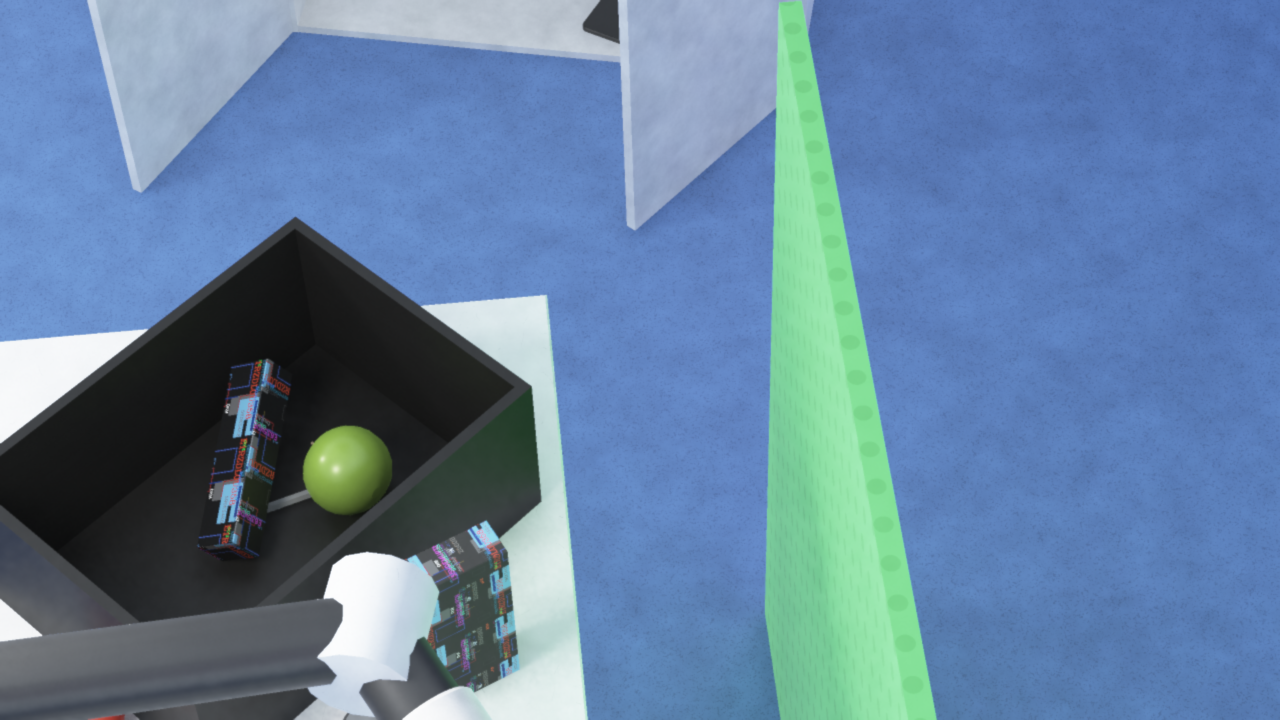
[request] How far off is point (218, 368) from whoever took this picture?
[reply] 8.4 ft
[request] Point (637, 492) or the box at (472, 607), which one's closer?
[reply] the box at (472, 607)
[request] What's the z-distance of point (1222, 706) from the camera?
[reply] 10.2 ft
[request] Give me the range from the camera to point (374, 323).
[reply] 8.3 ft
